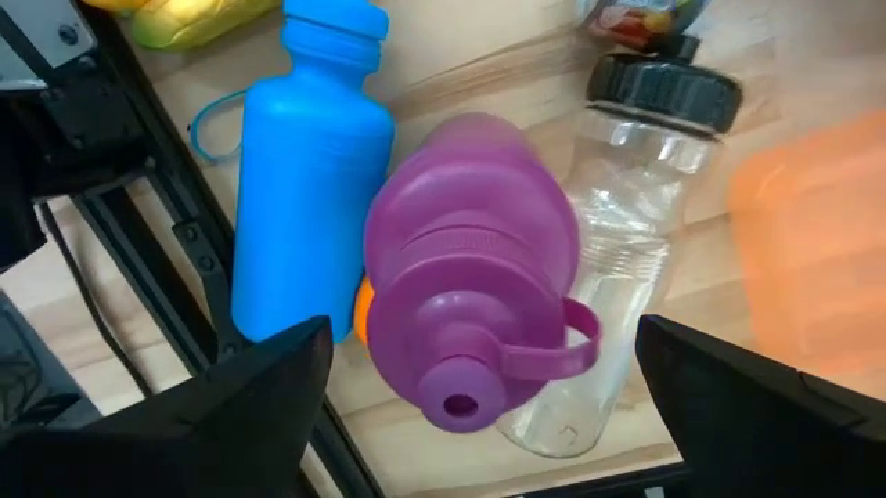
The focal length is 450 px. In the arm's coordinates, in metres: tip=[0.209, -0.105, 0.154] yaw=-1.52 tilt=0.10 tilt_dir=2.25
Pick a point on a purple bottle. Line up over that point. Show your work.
Purple bottle: pixel (471, 278)
Going straight down, the gripper lands at: (488, 331)
Gap right in the image ≈ -0.004 m
Gap up in the image ≈ 0.018 m
Image right, in the arm's axes = (cos(yaw), sin(yaw)) = (cos(-1.52), sin(-1.52)) = (0.051, -0.999)
Image up, in the arm's axes = (-sin(yaw), cos(yaw)) = (0.999, 0.051)
Move = gap right · image right + gap up · image up = -0.004 · (0.051, -0.999) + 0.018 · (0.999, 0.051) = (0.018, 0.005) m
New position = tip + move = (0.209, -0.105) + (0.018, 0.005) = (0.227, -0.100) m
Length of the move = √(0.018² + 0.005²) = 0.019 m
Lined up already (within 0.02 m)? 0.019 < 0.02, so yes
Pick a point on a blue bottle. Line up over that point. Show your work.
Blue bottle: pixel (298, 181)
Going straight down, the gripper lands at: (488, 331)
Gap right in the image ≈ -0.088 m
Gap up in the image ≈ 0.009 m
Image right, in the arm's axes = (cos(yaw), sin(yaw)) = (cos(-1.52), sin(-1.52)) = (0.051, -0.999)
Image up, in the arm's axes = (-sin(yaw), cos(yaw)) = (0.999, 0.051)
Move = gap right · image right + gap up · image up = -0.088 · (0.051, -0.999) + 0.009 · (0.999, 0.051) = (0.005, 0.088) m
New position = tip + move = (0.209, -0.105) + (0.005, 0.088) = (0.214, -0.017) m
Length of the move = √(0.005² + 0.088²) = 0.088 m
Lined up already (within 0.02 m)? 0.088 ≥ 0.02, so no
